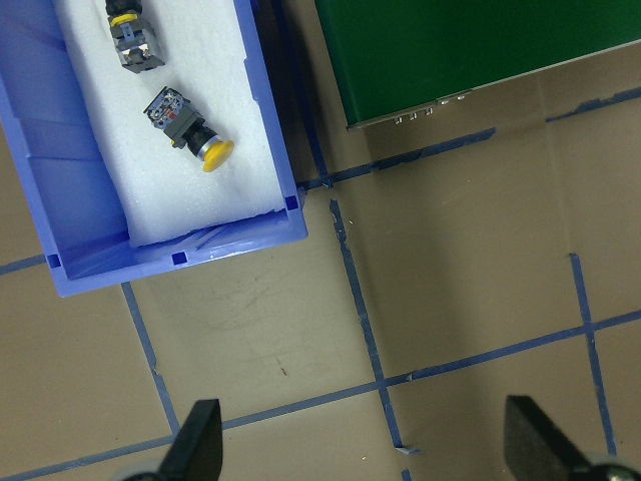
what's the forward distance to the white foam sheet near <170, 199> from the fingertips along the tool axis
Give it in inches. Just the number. 12.1
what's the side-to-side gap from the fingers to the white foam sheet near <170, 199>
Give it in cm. 16.6 to the left
